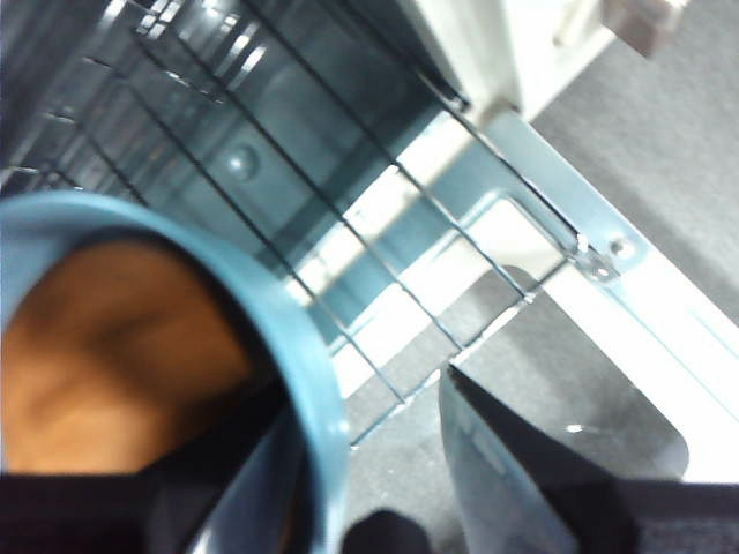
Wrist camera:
I'm aiming for the orange-brown potato at (117, 359): left or right from here? -> left
I'm aiming for the bowl at (295, 347): left or right from here? -> left
